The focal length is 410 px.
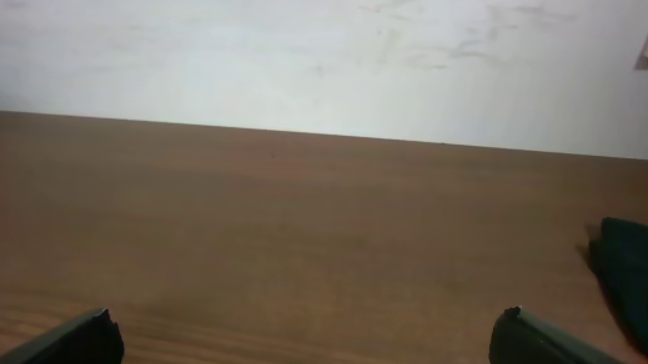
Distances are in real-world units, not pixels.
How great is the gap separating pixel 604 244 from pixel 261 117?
1.509 feet

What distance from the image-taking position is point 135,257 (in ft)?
1.189

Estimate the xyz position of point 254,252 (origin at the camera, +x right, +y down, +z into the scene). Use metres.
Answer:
(-0.066, 0.066, 0.378)

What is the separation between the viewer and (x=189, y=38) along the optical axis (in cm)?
57.7

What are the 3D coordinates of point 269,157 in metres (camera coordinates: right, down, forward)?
(-0.076, -0.033, 0.551)

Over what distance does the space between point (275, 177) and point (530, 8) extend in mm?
384

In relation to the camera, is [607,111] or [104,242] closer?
[104,242]

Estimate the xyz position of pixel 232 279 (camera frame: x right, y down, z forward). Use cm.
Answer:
(-7.9, 8.4, 34.5)

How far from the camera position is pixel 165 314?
1.008 feet

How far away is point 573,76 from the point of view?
0.554m

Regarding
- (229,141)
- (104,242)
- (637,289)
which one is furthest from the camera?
(229,141)

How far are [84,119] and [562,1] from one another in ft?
2.332

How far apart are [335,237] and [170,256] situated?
158 mm

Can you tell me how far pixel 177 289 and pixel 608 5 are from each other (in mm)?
586

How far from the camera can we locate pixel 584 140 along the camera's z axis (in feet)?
1.964

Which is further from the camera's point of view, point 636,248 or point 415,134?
point 415,134

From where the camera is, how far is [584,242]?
41.8 cm

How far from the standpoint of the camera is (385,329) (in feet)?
1.012

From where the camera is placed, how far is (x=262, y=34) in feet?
1.854

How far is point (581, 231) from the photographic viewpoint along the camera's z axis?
43.6 cm

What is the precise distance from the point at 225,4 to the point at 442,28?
0.295 meters

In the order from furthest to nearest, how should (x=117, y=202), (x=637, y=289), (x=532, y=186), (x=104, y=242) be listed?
(x=532, y=186)
(x=117, y=202)
(x=104, y=242)
(x=637, y=289)

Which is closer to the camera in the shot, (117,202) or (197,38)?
(117,202)
